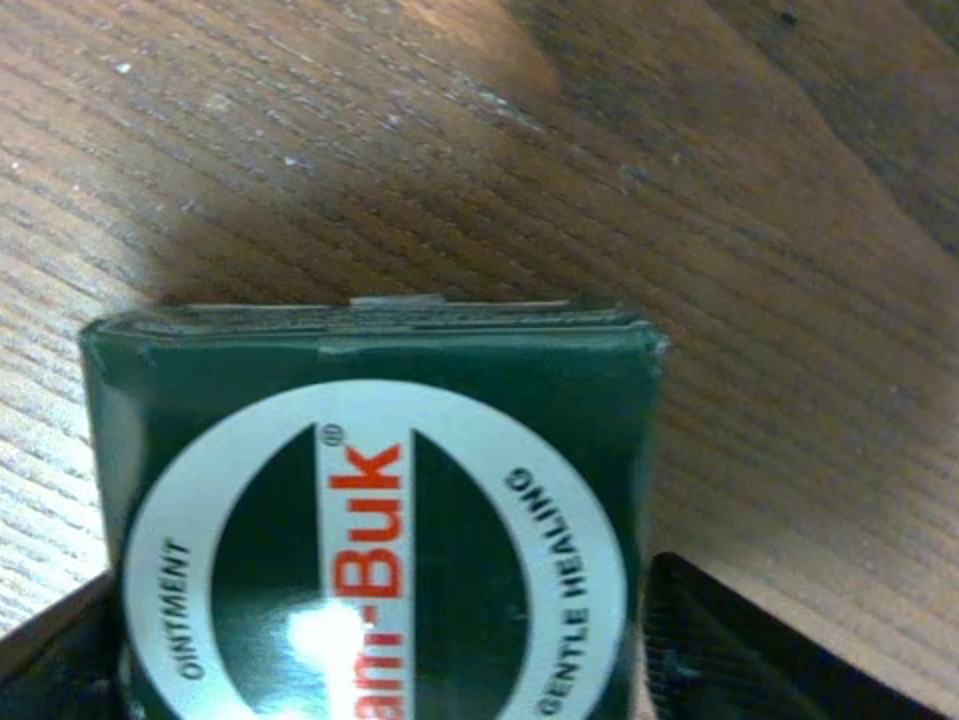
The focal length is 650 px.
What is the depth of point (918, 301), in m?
0.09
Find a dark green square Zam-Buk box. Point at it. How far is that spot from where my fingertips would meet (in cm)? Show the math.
Where the fingertips would meet: pixel (380, 591), depth ~ 9.5 cm
Dark green square Zam-Buk box: pixel (370, 457), depth ~ 6.9 cm
Ahead = object depth - fingertip depth = 6.9 - 9.5 = -2.6 cm
Right of the fingertips ~ -0.1 cm
Down from the fingertips ~ -2.4 cm
Straight-line distance = sqrt(ahead**2 + right**2 + down**2) = sqrt((-2.6)**2 + (-0.1)**2 + (-2.4)**2) = 3.5 cm
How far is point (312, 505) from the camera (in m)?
0.07
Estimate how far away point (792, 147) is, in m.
0.09
